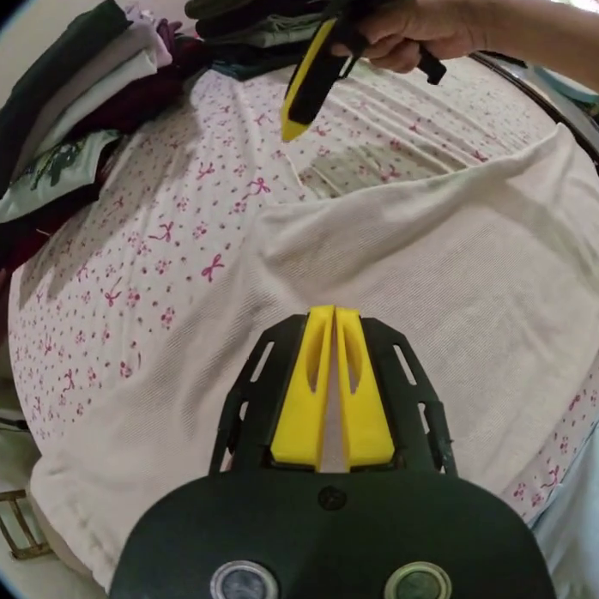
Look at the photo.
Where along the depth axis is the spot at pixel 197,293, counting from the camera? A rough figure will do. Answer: 18 centimeters.
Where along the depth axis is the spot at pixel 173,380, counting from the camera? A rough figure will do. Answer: 15 centimeters.
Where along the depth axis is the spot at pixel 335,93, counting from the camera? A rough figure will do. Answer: 24 centimeters.
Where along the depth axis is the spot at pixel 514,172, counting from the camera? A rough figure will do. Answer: 18 centimeters.
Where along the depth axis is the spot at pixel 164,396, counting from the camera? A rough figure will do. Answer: 15 centimeters.
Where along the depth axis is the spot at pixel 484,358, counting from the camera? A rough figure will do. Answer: 13 centimeters.
